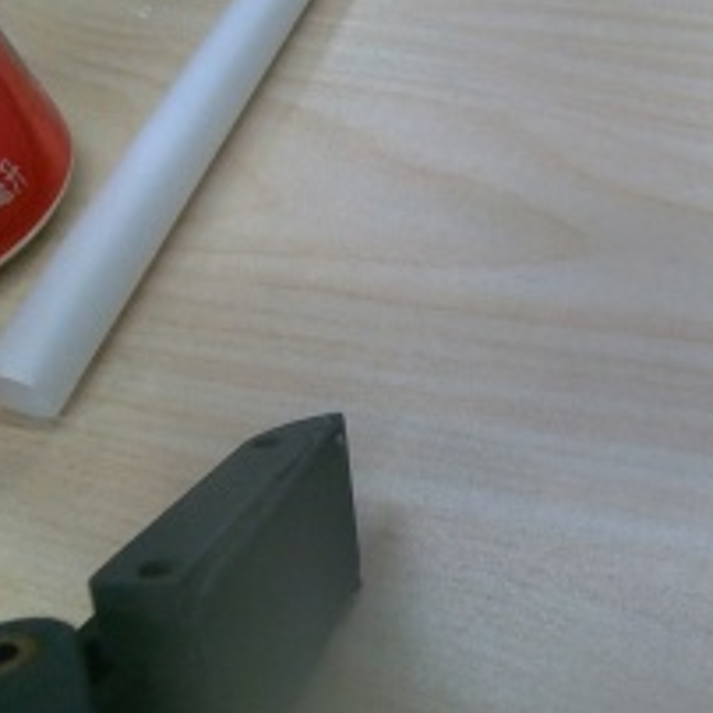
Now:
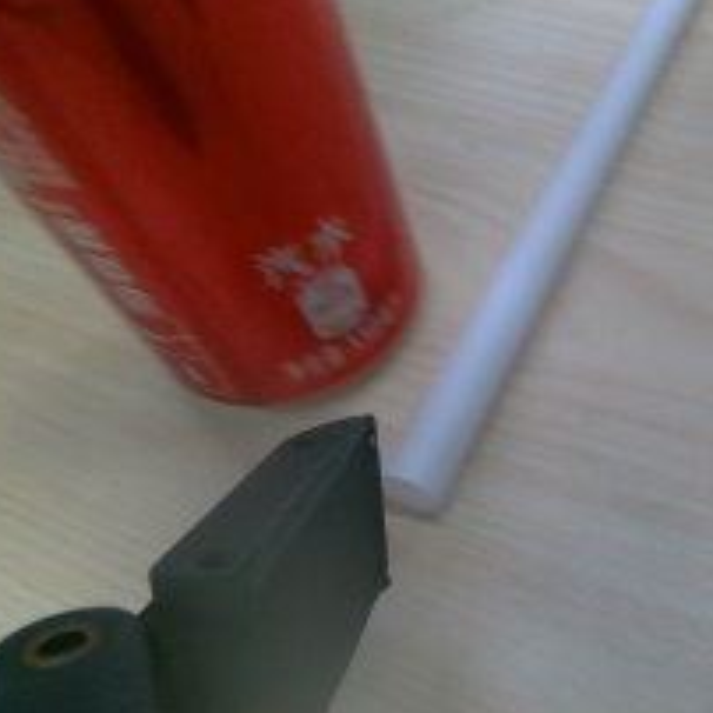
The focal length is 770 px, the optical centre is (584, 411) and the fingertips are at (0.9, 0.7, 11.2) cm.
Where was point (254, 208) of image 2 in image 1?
out of view
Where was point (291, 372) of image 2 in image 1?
out of view
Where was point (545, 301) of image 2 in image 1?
[209, 167]
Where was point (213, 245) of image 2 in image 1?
out of view
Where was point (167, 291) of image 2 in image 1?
out of view
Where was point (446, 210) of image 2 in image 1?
[113, 81]
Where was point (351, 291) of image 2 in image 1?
out of view
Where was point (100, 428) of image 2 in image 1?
out of view
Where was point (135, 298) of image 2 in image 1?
out of view
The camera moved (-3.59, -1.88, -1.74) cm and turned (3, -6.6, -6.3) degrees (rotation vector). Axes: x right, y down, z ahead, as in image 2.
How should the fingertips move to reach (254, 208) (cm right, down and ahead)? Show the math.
Match in image 1: out of view, so can't triangulate
Depth by eye ≈ 11.7 cm
Right of the camera = (x − centre x) × depth ÷ focal length = (254 − 584) × 11.7 ÷ 770 = -5.0 cm
Down from the camera = (y − centre y) × depth ÷ focal length = (208 − 411) × 11.7 ÷ 770 = -3.1 cm
From the fingertips = (right, down, depth) − fingertips = (-5.0, -3.1, 11.7) − (0.9, 0.7, 11.2) = (-5.9, -3.8, 0.5) cm
Would closing now pinch that exact spot? no
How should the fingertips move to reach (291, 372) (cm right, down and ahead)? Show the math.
Match in image 1: out of view, so can't triangulate
Depth by eye ≈ 14.3 cm
Right of the camera = (x − centre x) × depth ÷ focal length = (291 − 584) × 14.3 ÷ 770 = -5.4 cm
Down from the camera = (y − centre y) × depth ÷ focal length = (372 − 411) × 14.3 ÷ 770 = -0.7 cm
From the fingertips = (right, down, depth) − fingertips = (-5.4, -0.7, 14.3) − (0.9, 0.7, 11.2) = (-6.3, -1.4, 3.1) cm
Would closing now pinch that exact spot? no
